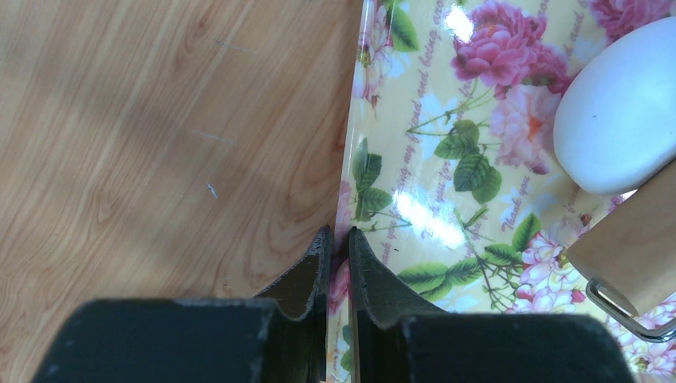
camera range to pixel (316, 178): 6 inches
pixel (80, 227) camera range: 6 inches
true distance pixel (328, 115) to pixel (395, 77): 1 inch
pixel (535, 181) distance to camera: 6 inches
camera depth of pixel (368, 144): 5 inches
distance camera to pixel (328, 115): 5 inches
